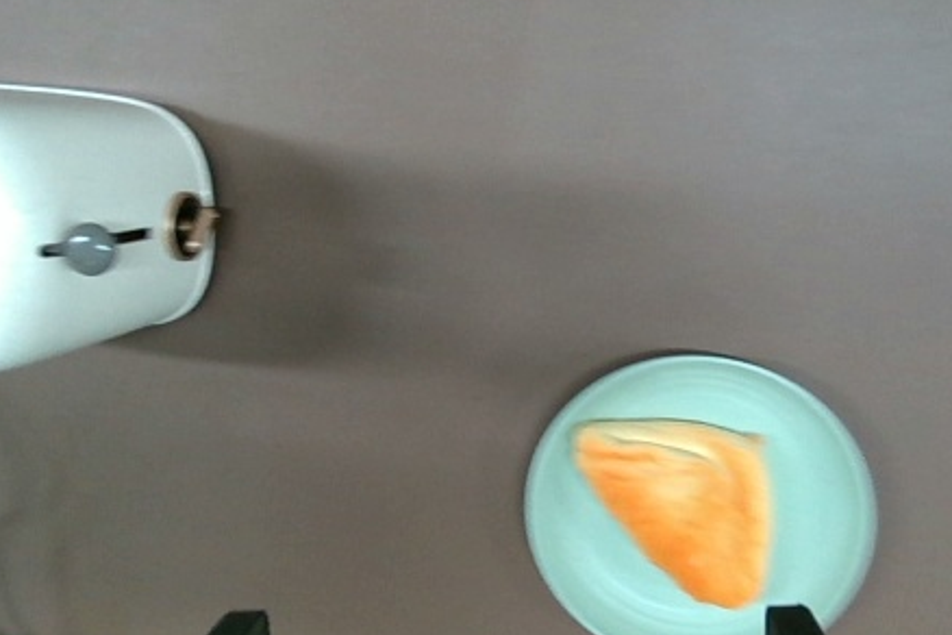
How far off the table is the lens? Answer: 48.3 cm.
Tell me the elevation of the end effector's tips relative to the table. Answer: 34.5 cm.
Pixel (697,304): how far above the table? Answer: 0.0 cm.
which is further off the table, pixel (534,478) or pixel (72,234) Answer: Pixel (72,234).
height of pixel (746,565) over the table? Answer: 3.1 cm.
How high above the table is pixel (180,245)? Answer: 4.2 cm.
